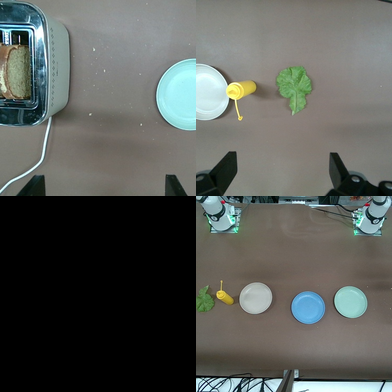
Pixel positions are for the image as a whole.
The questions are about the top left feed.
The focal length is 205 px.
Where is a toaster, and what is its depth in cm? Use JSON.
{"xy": [56, 62], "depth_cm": 45.0}
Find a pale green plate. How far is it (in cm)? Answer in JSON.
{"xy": [192, 94], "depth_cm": 56.7}
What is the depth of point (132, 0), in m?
0.54
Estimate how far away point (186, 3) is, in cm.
53.7
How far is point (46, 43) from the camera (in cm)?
39.8
